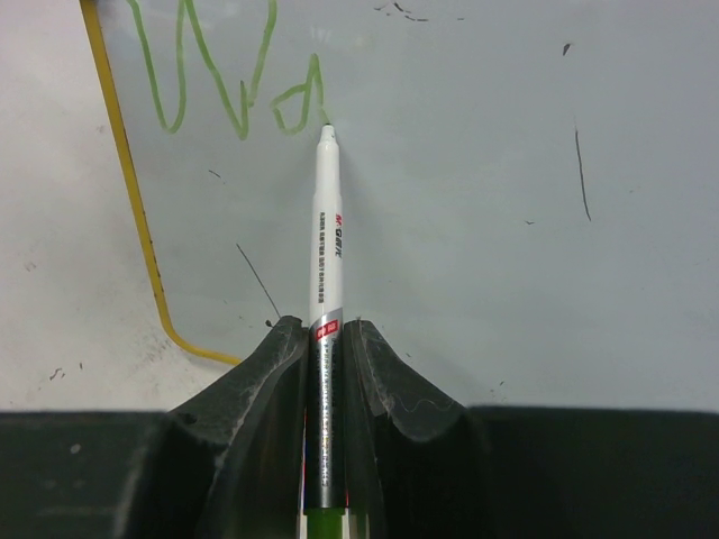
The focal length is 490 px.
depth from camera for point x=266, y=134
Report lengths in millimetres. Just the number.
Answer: 180
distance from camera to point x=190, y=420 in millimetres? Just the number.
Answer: 68
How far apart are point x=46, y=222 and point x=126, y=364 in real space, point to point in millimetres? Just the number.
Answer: 130
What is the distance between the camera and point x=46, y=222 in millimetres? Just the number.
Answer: 335
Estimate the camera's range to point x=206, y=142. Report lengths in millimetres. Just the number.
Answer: 188
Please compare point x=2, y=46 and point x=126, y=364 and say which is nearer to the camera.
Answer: point x=126, y=364
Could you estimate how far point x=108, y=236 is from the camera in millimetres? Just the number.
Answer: 329
